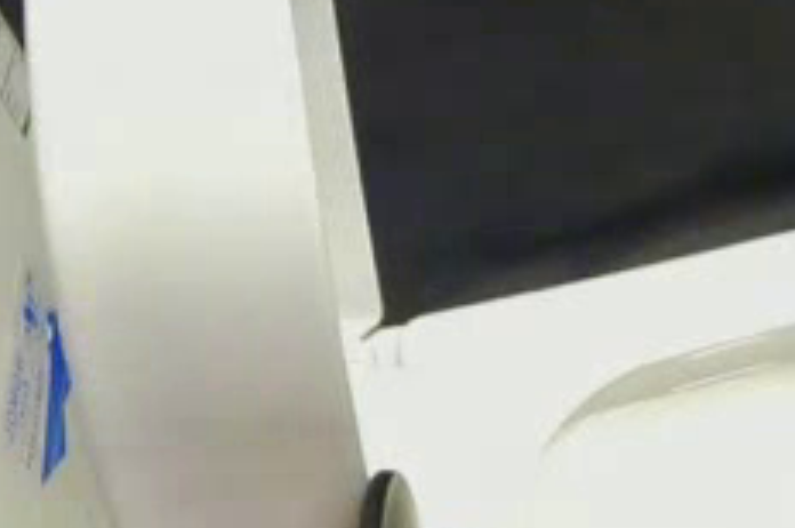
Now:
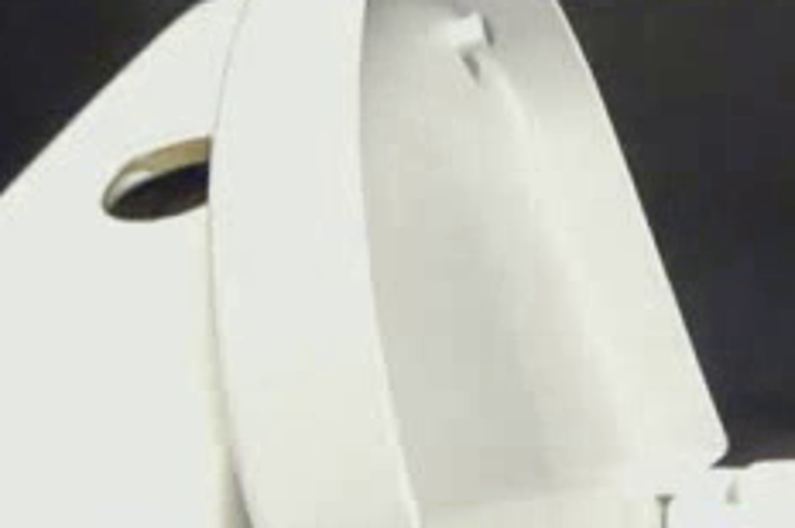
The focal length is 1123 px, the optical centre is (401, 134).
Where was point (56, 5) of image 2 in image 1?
out of view
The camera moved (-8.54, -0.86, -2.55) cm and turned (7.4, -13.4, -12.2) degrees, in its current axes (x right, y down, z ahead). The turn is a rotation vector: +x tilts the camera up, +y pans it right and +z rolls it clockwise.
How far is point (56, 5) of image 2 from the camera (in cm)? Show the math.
Match in image 1: out of view, so can't triangulate
Depth by eye ~ 77.5 cm
